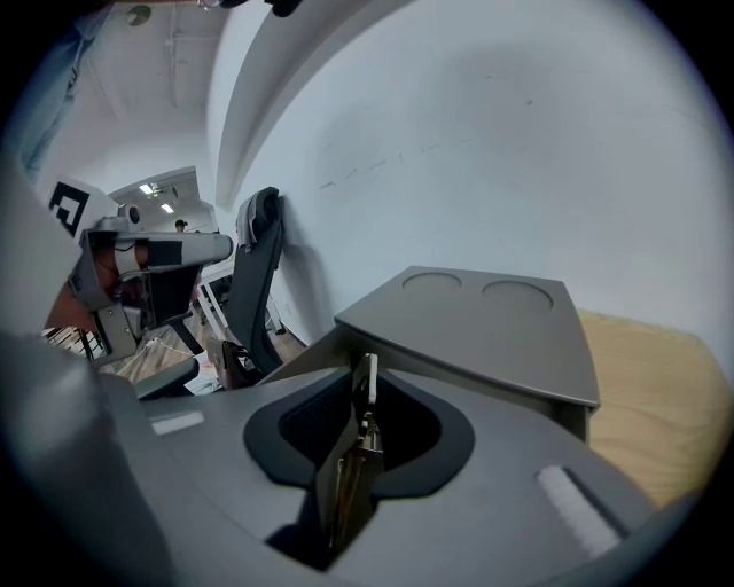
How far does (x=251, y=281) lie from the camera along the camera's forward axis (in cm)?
57.7

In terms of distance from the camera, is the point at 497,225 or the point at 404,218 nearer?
the point at 497,225

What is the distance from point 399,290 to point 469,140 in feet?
0.827

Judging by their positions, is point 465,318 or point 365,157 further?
point 365,157

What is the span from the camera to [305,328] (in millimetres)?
1058

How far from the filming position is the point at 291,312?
115.9 centimetres

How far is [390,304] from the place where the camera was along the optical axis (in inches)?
8.42

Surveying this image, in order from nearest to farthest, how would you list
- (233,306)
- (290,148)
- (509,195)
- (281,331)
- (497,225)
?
(509,195)
(497,225)
(290,148)
(233,306)
(281,331)

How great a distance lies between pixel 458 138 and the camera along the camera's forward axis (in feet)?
0.638

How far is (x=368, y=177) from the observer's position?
33.4 cm

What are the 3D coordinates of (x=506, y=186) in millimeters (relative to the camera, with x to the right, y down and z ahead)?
(196, -146, 184)

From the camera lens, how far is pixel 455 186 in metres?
0.233

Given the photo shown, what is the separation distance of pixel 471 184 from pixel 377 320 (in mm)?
245

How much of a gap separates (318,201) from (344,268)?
8.77 inches

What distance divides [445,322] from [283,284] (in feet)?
3.510

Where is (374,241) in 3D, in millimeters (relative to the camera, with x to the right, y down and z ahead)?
(16, -114, 396)

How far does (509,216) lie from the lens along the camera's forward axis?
197 mm
